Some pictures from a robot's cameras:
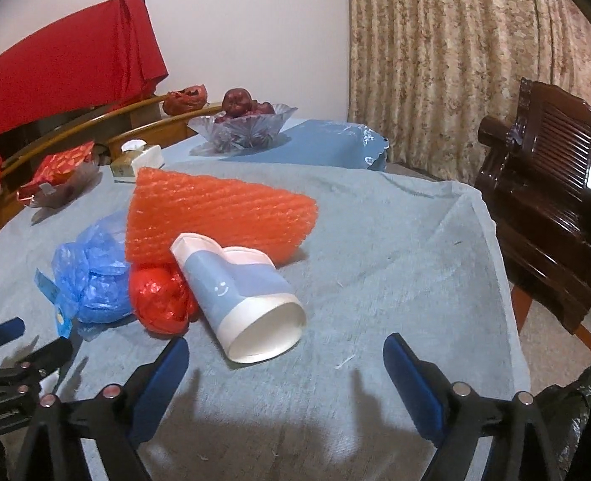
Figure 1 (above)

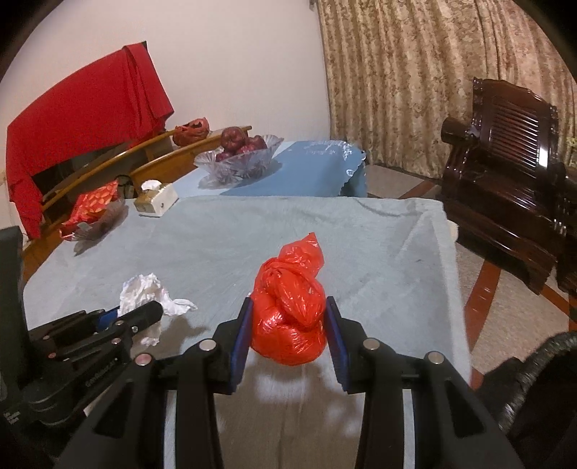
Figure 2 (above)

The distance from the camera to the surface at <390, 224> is 0.30 m.
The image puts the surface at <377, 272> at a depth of 0.25 m.
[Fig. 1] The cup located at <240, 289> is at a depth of 0.13 m.
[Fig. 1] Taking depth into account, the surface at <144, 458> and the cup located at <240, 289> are 0.12 m apart.
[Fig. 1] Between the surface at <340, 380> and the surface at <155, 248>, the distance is 0.14 m.
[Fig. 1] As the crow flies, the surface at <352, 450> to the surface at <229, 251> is 0.14 m.
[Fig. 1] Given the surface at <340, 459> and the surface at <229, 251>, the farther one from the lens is the surface at <229, 251>.
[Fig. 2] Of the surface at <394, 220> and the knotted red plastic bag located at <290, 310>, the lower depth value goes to the knotted red plastic bag located at <290, 310>.
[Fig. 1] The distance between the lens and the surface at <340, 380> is 0.14 m.
